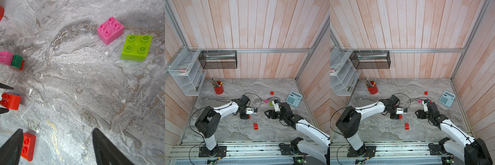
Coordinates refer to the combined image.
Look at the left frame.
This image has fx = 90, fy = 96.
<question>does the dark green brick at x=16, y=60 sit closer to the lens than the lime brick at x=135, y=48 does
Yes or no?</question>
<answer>No</answer>
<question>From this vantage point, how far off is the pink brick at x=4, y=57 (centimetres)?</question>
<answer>19.8</answer>
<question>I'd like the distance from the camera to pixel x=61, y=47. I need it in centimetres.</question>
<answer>22.9</answer>
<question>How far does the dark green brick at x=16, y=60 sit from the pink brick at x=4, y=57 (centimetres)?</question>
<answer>3.1</answer>
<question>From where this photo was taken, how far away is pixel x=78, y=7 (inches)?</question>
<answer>9.4</answer>
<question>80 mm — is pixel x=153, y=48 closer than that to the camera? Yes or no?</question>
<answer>No</answer>
